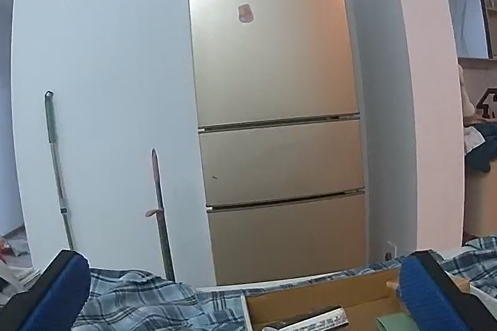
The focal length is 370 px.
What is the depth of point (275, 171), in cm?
116.3
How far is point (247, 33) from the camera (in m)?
1.137
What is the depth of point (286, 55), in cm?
115.2
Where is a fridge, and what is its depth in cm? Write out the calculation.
Position in the image: (270, 37)
Endpoints: (195, 92), (355, 81)
Apparent span = √((355 − 195)² + (92 − 81)²) = 160 px
Actual span ≈ 51.7 cm
Depth = focal length × actual span ÷ apparent span = 370 × 51.7 ÷ 160 = 119.6 cm
